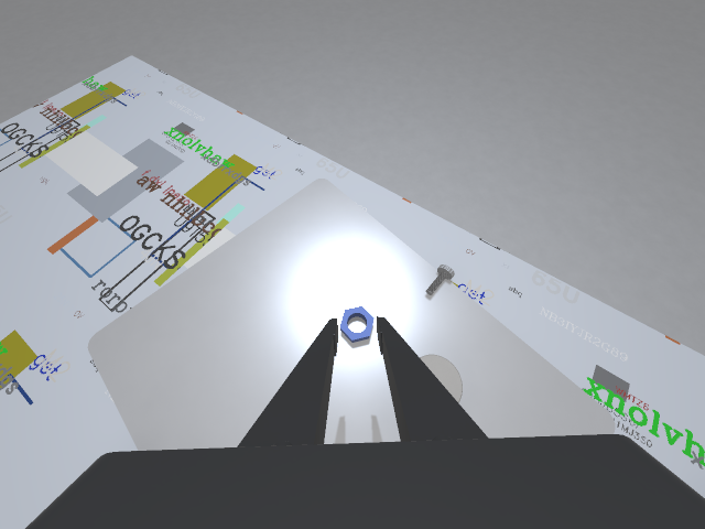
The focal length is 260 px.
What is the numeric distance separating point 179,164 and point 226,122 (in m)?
0.107

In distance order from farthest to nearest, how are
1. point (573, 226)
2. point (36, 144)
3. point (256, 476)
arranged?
point (573, 226)
point (36, 144)
point (256, 476)

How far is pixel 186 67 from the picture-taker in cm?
163.9

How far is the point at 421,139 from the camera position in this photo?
1.351m

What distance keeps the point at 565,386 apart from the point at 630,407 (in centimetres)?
6.0

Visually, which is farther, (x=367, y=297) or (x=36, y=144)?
(x=36, y=144)

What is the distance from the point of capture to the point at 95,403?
251 mm

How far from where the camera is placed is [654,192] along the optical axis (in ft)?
3.918

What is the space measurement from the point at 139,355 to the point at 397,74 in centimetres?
190.9

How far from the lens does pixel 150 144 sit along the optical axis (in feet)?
1.327

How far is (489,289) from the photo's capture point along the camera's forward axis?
0.300 metres

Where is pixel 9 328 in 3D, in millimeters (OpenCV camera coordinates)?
(-375, 70, 282)

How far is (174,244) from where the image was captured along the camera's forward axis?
0.327m

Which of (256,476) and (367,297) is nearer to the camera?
(256,476)

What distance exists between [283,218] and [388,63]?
182.4 centimetres

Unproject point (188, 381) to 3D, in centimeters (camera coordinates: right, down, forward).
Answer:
(-16.3, 11.7, 25.8)

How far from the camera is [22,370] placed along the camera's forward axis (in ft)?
0.865
